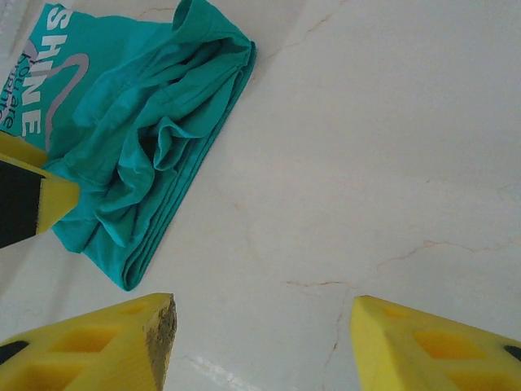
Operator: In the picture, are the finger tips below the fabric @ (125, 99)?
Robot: yes
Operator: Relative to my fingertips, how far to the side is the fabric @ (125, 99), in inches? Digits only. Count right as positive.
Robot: -3.9
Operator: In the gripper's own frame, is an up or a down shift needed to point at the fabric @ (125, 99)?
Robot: up
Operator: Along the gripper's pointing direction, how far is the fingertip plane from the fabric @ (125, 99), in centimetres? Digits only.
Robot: 16.5
